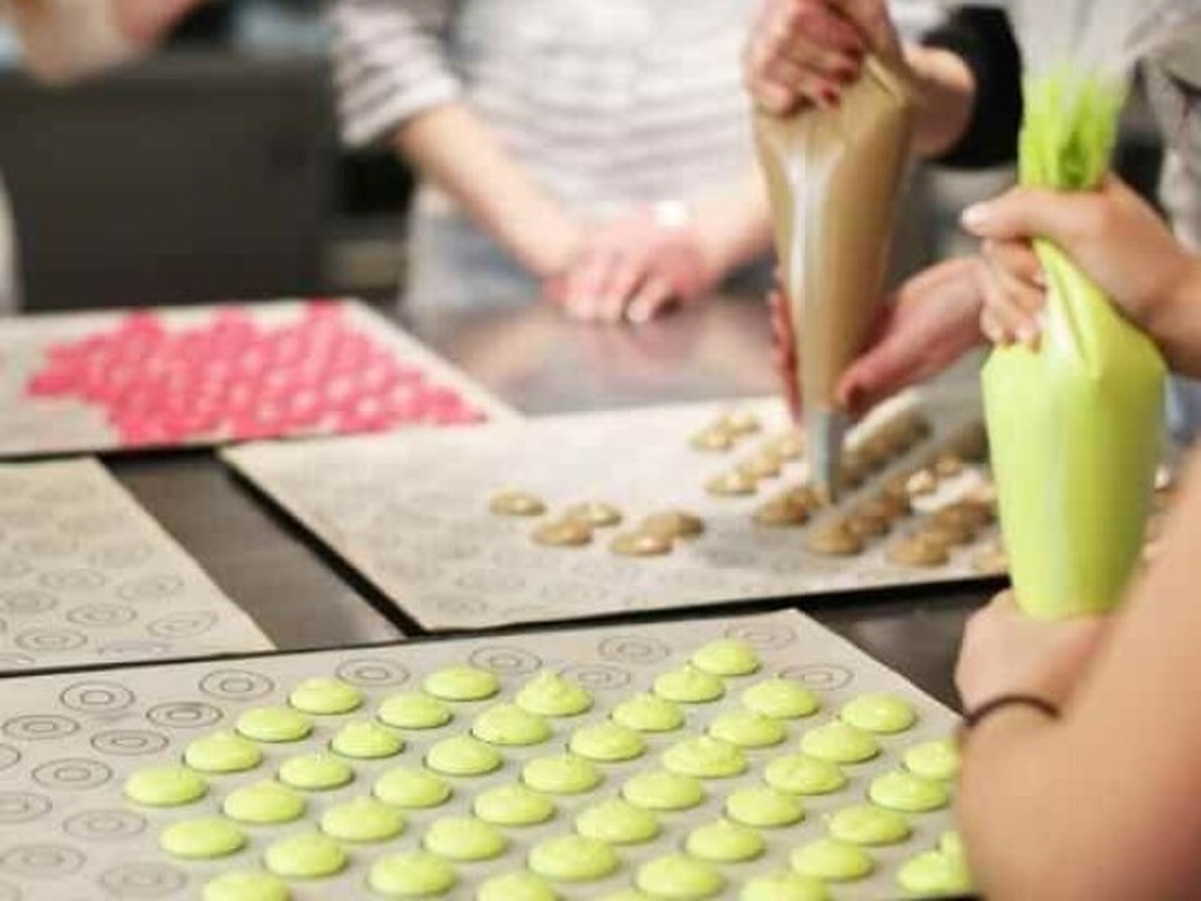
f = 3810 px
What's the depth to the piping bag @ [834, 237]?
About 2.30m.
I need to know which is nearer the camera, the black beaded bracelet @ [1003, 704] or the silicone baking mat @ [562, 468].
The black beaded bracelet.
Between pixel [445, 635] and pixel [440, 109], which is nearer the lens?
Pixel [445, 635].
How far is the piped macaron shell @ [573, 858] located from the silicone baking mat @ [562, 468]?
About 0.66m.
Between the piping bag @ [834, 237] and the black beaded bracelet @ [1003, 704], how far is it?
About 0.61m.
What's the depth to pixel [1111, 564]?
About 1.87m.
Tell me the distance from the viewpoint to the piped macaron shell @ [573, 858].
About 1.83m.
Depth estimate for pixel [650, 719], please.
About 1.99m.
